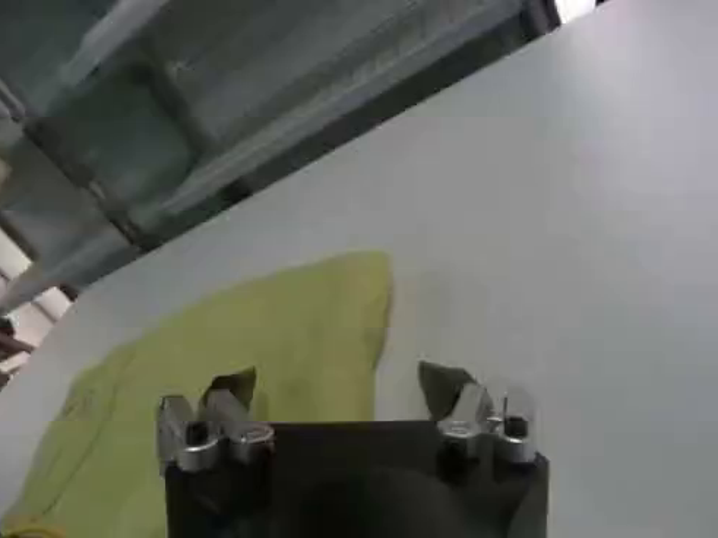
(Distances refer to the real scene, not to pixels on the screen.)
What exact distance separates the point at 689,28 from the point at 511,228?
0.622 feet

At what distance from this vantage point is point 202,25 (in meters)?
1.267

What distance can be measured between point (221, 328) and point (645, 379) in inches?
11.27

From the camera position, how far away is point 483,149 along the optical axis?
35.9 centimetres

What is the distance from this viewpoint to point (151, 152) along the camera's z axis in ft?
4.087

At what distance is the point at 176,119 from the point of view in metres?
1.388

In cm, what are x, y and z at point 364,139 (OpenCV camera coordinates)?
(0.5, -13.7, 51.9)

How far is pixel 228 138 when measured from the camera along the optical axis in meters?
1.346

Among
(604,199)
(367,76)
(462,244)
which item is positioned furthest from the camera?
(367,76)

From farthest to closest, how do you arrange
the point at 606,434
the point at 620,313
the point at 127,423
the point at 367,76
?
1. the point at 367,76
2. the point at 127,423
3. the point at 620,313
4. the point at 606,434

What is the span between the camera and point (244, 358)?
323 mm

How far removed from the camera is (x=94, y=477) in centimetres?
31.1

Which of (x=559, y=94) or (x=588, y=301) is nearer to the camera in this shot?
(x=588, y=301)

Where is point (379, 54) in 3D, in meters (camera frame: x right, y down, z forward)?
(0.042, -0.456, 1.043)

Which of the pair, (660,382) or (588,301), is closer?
(660,382)

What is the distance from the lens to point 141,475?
0.932ft

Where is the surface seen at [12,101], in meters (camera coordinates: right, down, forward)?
(-0.713, -0.344, 0.950)

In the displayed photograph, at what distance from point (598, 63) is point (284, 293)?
0.923ft

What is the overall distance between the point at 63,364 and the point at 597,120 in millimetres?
571

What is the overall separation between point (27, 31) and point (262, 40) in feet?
1.785

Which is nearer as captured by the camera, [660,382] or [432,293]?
[660,382]

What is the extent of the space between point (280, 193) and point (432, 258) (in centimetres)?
28.9

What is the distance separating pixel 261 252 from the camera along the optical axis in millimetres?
448
